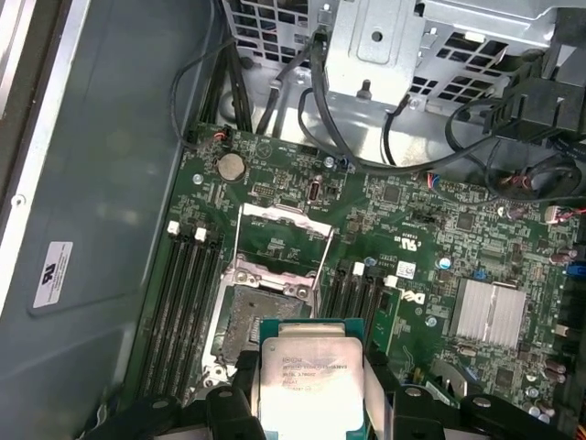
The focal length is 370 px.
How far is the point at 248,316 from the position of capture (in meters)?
0.27

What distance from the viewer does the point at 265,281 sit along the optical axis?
0.868ft

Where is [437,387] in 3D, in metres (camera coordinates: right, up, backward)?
(0.091, -0.102, -0.225)

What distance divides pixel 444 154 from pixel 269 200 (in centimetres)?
14.4

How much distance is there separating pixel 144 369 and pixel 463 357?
23.6cm

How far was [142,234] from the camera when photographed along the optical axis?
0.25 m

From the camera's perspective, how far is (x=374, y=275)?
0.837 ft

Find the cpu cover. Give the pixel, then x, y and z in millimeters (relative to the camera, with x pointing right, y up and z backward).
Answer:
(280,238), at (-8, -11, -274)

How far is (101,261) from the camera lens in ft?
0.67

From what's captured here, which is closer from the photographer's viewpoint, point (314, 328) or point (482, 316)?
point (314, 328)

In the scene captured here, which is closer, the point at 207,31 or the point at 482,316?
the point at 482,316

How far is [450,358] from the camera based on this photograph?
266mm

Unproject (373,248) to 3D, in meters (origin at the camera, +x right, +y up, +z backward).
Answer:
(0.062, -0.019, -0.272)

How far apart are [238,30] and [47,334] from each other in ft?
0.73

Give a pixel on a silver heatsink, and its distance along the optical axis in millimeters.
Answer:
(490, 311), 258 millimeters

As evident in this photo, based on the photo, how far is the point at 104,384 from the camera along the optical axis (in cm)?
25.3

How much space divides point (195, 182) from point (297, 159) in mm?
79

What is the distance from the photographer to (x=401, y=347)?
0.27m

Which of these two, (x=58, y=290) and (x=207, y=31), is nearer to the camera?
(x=58, y=290)
